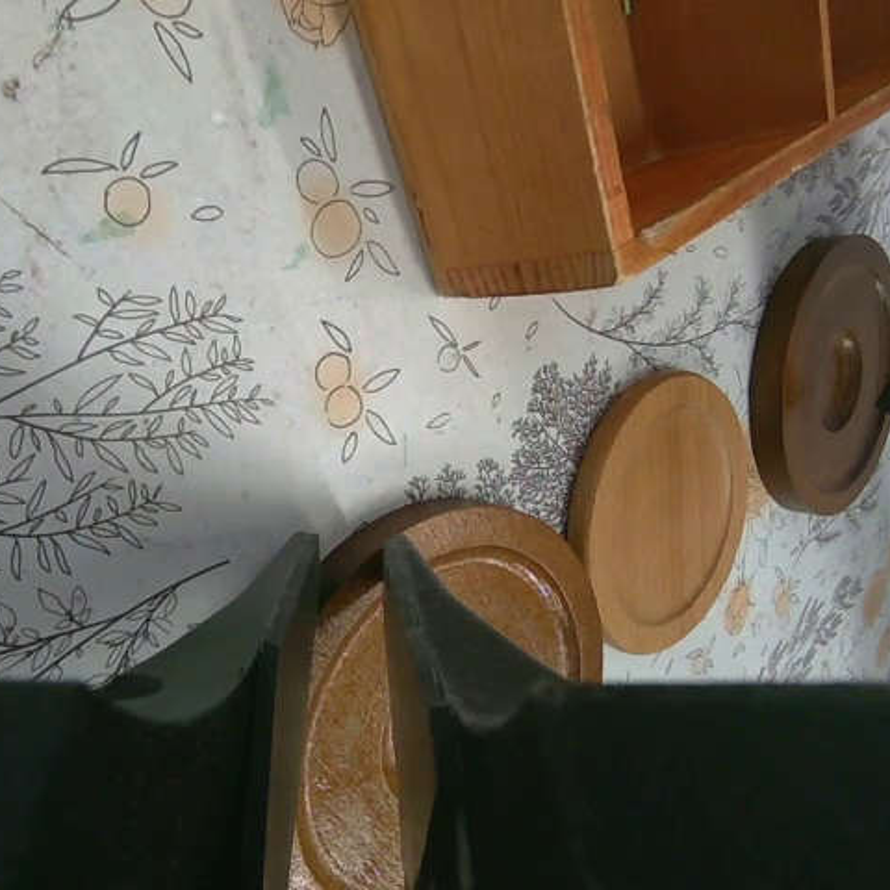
i need the depth for the light tan round wooden coaster @ (659,505)
Use a full sentence.
In camera coordinates, the light tan round wooden coaster @ (659,505) has a depth of 22.0 cm.

Exercise: find the lateral displacement from the fingertips to the dark brown rimmed wooden coaster @ (831,332). Use a full sentence.
Compared with the fingertips, the dark brown rimmed wooden coaster @ (831,332) sits off to the side by 18.1 cm right.

Which way is the light tan round wooden coaster @ (659,505), left or right of the gripper jaws? Use a full sentence.
To reach the light tan round wooden coaster @ (659,505), the hand has to go right.

How deep is the dark brown rimmed wooden coaster @ (831,332) relative to the fingertips, in the gripper's pointing direction? Use a full sentence.
The axial distance from the jaws to the dark brown rimmed wooden coaster @ (831,332) is 12.7 cm.

